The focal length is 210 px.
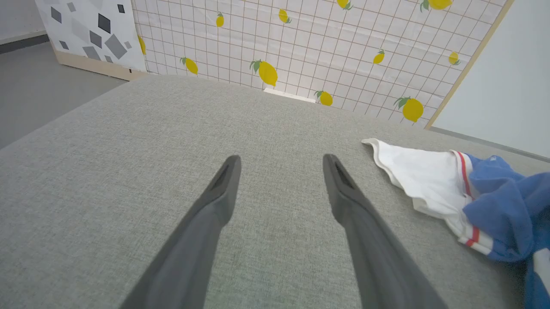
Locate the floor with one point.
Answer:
(34, 94)

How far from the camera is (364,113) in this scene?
849mm

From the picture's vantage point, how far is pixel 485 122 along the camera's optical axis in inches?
37.00

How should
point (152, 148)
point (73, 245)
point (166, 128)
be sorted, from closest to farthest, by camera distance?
1. point (73, 245)
2. point (152, 148)
3. point (166, 128)

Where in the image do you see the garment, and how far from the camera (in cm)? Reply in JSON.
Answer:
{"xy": [503, 202], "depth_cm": 14.6}

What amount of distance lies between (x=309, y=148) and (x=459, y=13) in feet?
2.447

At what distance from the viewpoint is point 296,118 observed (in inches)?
11.78

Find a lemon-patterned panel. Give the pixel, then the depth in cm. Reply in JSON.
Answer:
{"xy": [301, 43], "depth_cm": 74.4}

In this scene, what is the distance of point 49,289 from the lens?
0.374ft

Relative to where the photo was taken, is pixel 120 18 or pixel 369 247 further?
pixel 120 18

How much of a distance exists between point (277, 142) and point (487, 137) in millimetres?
1274

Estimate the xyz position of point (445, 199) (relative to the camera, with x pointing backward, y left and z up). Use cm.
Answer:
(-20.5, -17.3, -5.4)

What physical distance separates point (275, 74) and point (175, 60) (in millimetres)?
436

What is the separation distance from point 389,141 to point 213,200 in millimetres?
279

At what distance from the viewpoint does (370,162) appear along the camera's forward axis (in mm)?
240

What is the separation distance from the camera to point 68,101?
2.738 ft

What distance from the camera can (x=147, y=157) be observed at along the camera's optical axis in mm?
204

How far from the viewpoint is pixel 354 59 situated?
74.1 centimetres

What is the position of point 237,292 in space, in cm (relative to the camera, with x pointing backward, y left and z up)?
(-12.7, 2.3, -9.1)

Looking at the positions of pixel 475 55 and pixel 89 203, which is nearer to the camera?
pixel 89 203
